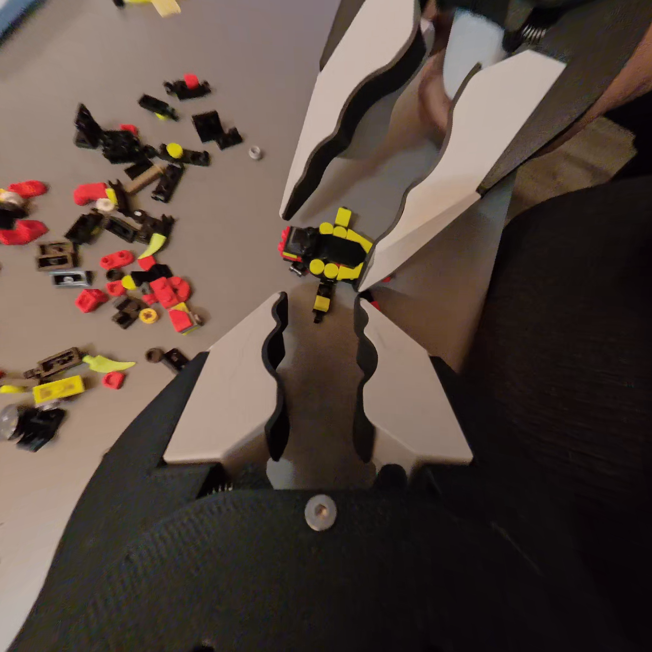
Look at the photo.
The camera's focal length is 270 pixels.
- Does the camera see the spot at 160,407 from a shorter distance than the spot at 249,260? Answer yes or no.
- yes
- How long would a straight line from the spot at 620,305 to the spot at 564,457 be? No need to be exact.
- 8 cm
- depth of the spot at 280,18
No need to be exact.
- 21 cm
